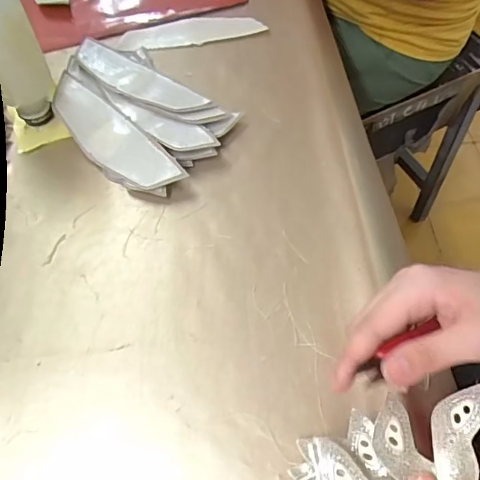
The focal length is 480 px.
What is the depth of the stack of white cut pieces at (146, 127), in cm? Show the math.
Opposite edges: (69, 58), (216, 154)
True size ~ 17.9 cm
Apparent size = sqrt((216 - 69)**2 + (154 - 58)**2) = 176 px
Distance = focal length * true size / apparent size = 480 * 17.9 / 176 = 48.8 cm
